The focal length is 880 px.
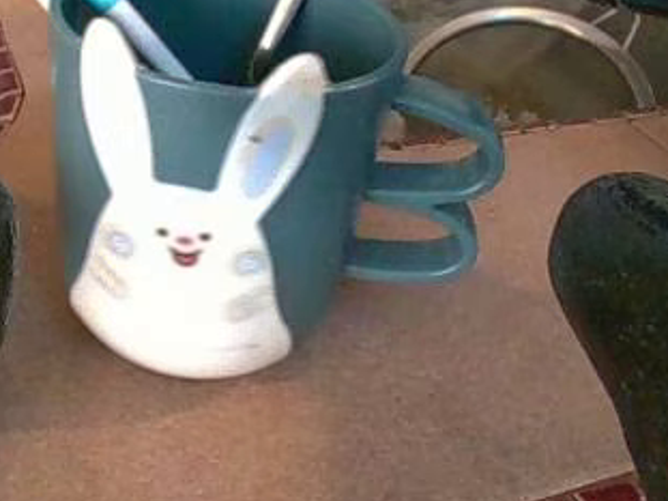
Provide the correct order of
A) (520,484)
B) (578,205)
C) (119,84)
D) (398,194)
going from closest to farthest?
(578,205)
(119,84)
(398,194)
(520,484)

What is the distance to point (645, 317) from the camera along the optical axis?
90mm

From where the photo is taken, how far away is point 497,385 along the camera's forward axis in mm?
257

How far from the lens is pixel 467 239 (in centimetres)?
21.7

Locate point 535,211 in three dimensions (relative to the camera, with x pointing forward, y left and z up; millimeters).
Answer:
(326, -72, 15)

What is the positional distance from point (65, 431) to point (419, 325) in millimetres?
109

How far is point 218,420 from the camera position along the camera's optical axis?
0.23 m

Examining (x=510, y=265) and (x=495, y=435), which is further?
(x=510, y=265)

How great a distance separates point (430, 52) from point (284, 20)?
0.41m

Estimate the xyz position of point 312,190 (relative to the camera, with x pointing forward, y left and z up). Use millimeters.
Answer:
(189, 5, 13)

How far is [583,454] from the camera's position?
0.25 meters

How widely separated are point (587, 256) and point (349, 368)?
0.16 metres

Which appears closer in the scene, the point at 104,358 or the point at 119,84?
the point at 119,84

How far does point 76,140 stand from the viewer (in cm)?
18.8

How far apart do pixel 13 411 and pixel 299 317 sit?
7.7 centimetres

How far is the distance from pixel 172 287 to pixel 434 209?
6.6 centimetres

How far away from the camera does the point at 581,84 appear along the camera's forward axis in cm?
62.0

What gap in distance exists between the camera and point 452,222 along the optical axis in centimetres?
21.5

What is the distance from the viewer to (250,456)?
0.734 ft

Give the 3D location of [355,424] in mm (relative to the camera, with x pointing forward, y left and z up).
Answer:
(238, -5, -45)

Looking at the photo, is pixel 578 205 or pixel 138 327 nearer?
pixel 578 205

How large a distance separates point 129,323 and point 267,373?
0.05 meters

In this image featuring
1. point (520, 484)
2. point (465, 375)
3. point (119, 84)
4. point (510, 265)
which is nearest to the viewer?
point (119, 84)
